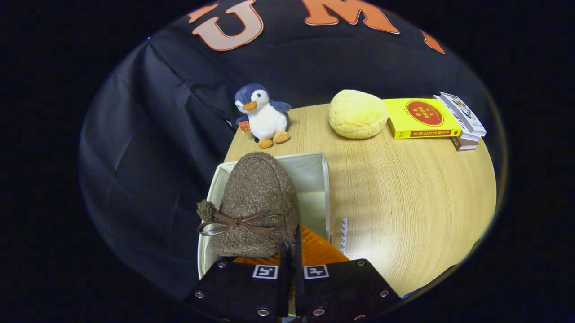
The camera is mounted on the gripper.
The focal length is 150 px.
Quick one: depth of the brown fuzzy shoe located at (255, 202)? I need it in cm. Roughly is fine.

Roughly 13 cm.

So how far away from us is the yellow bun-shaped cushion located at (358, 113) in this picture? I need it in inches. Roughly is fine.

It's 12 in away.

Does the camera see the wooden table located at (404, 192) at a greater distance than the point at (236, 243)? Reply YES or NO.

YES.

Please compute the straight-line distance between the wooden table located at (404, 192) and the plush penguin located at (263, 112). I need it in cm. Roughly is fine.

That's roughly 45 cm.

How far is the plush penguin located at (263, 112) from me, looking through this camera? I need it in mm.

Around 397 mm.

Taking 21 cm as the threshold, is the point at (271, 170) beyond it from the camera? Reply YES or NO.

NO.

